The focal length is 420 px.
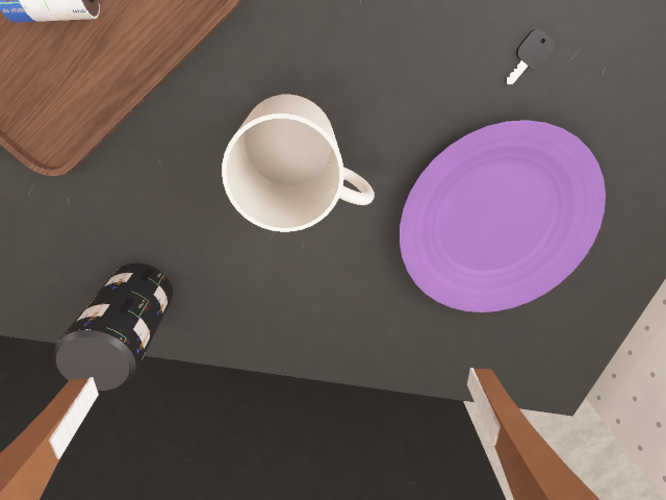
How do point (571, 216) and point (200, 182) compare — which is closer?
point (200, 182)

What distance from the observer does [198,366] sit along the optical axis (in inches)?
32.23

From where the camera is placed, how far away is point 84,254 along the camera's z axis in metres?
0.441

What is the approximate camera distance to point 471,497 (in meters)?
0.706

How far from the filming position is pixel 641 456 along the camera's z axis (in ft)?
1.824

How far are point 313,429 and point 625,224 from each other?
574 mm

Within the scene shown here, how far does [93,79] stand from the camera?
14.37 inches

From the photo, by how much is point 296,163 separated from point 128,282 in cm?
20.0

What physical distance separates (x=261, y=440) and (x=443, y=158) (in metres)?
0.554

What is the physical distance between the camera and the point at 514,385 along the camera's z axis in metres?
0.563

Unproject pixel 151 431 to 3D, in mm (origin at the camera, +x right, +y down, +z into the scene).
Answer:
(-288, 288, 671)

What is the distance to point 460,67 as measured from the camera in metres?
0.381

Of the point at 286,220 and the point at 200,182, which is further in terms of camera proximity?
the point at 200,182

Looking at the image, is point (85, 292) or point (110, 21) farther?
point (85, 292)

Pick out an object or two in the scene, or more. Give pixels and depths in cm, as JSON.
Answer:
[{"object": "key", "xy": [531, 53], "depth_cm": 37.7}, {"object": "plate", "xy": [502, 216], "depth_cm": 44.6}, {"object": "can", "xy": [114, 327], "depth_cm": 35.5}, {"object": "mug", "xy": [287, 166], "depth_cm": 40.8}]

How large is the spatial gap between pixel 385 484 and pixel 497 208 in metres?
0.499

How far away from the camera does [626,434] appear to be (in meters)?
0.582

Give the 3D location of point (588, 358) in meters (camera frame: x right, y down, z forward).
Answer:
(0.332, 0.141, 0.550)
